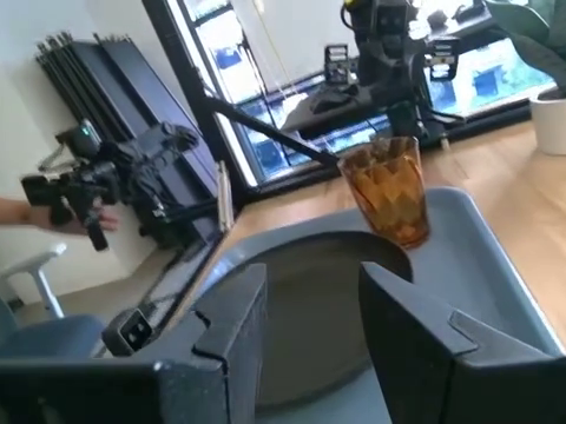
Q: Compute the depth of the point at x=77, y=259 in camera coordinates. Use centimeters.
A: 266.4
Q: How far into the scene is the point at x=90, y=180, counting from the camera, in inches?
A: 28.8
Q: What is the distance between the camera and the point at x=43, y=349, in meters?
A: 1.183
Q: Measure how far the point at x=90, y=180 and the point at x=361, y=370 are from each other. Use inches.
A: 24.9
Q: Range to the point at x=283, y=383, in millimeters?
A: 333
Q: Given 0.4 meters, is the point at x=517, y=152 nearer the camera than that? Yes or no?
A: No
